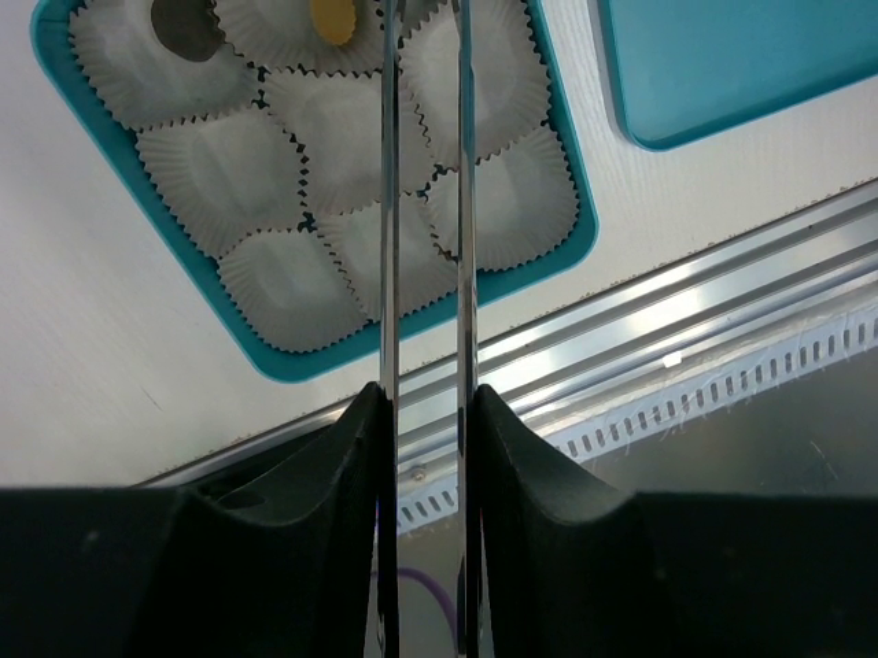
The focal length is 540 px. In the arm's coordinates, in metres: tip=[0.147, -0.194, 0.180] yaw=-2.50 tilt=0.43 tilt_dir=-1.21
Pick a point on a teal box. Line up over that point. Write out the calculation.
Teal box: pixel (284, 366)
Where the gripper would land: (391, 228)
Gap right in the picture ≈ -0.061 m
Gap up in the picture ≈ -0.062 m
Picture right, in the arm's axes = (cos(yaw), sin(yaw)) = (cos(-2.50), sin(-2.50)) = (-0.801, -0.598)
Picture up, in the arm's axes = (-sin(yaw), cos(yaw)) = (0.598, -0.801)
Move = gap right × picture right + gap up × picture up = -0.061 × (-0.801, -0.598) + (-0.062) × (0.598, -0.801) = (0.012, 0.086) m
New position = tip + move = (0.147, -0.194) + (0.012, 0.086) = (0.159, -0.108) m
Distance to move = √(0.012² + 0.086²) = 0.087 m
Already lined up (within 0.02 m)? 0.087 ≥ 0.02, so no
